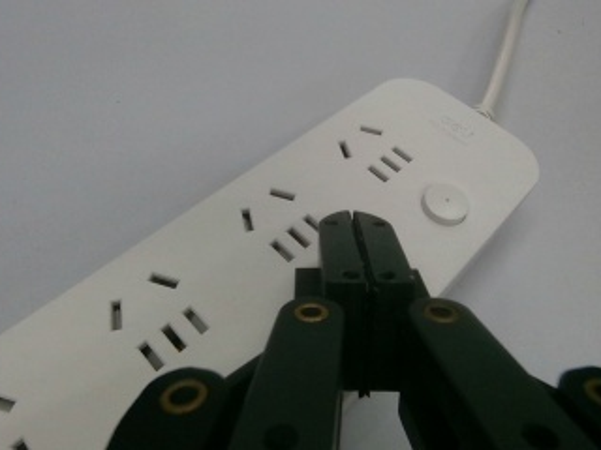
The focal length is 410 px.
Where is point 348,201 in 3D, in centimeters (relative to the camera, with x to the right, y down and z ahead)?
(1.5, -0.7, 12.5)

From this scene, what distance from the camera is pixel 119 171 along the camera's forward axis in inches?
6.44

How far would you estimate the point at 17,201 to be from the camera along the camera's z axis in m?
0.154

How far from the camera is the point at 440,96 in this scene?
0.153 metres

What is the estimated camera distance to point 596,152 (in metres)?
0.186

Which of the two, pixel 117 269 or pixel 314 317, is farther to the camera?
pixel 117 269

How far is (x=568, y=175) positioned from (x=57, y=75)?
23.9 centimetres

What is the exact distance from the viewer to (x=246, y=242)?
0.115 m

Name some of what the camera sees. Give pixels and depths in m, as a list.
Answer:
- round button (442, 205): 0.124 m

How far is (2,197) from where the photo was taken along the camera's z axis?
15.4 cm

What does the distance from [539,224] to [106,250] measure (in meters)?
0.167

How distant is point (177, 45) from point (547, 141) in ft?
0.619

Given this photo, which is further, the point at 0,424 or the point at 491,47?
the point at 491,47

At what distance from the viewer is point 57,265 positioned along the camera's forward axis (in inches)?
5.52

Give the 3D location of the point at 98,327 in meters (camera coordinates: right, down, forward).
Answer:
(-0.049, 0.025, 0.099)

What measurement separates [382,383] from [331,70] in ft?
0.552

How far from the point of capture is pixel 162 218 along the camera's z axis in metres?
0.153

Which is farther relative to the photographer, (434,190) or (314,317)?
(434,190)
